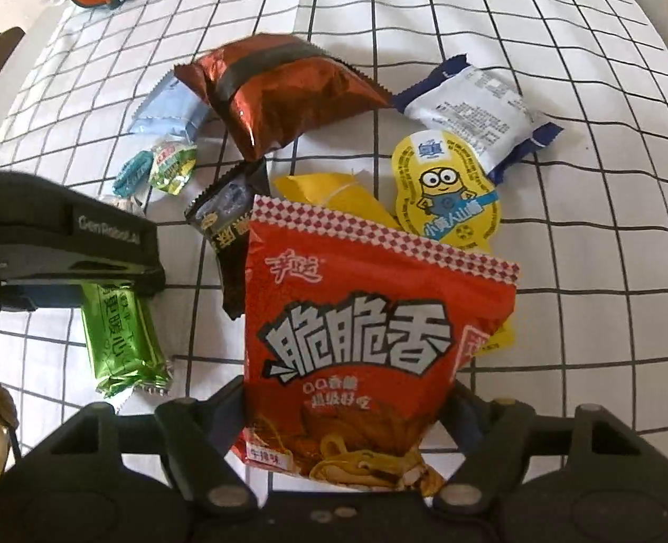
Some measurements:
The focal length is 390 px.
### Say the depth of the point at (278, 424). (Unit: mm) Reply in plain English.
I'd estimate 115mm.

### Where along the depth axis is the point at (52, 142), counting from the camera (mm)? Reply in plain English.
That's 266mm.

### Would the point at (575, 452) be more than 29mm from the camera in this shot? (yes/no)
yes

